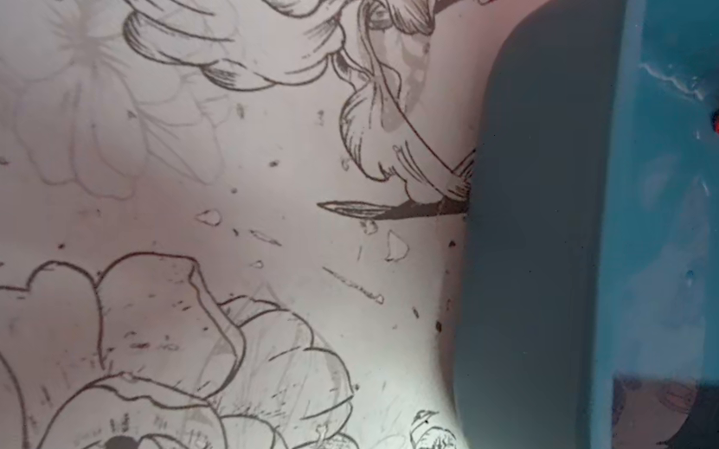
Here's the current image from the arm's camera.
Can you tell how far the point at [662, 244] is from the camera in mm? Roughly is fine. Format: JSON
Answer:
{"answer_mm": 200}
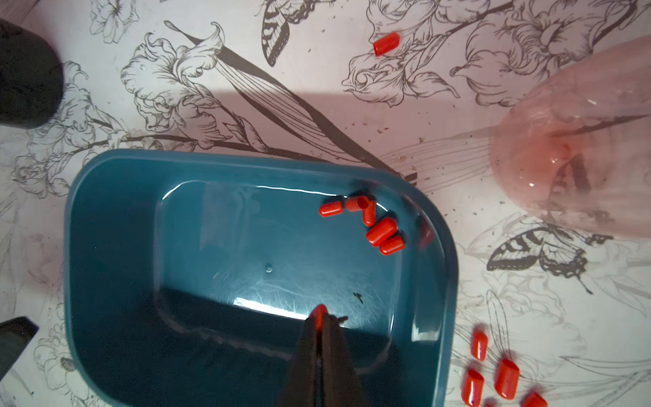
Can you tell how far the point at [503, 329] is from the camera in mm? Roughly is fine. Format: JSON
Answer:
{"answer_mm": 169}
